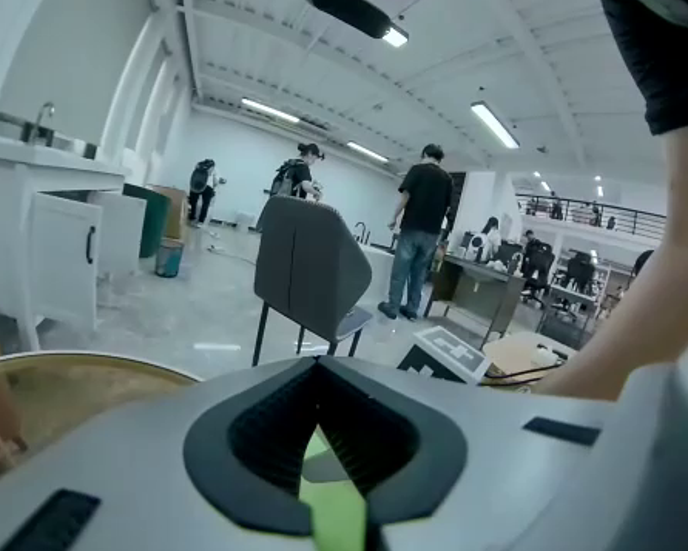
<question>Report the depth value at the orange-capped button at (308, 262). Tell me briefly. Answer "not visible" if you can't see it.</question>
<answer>not visible</answer>
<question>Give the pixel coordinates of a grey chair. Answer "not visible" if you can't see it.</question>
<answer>(306, 270)</answer>
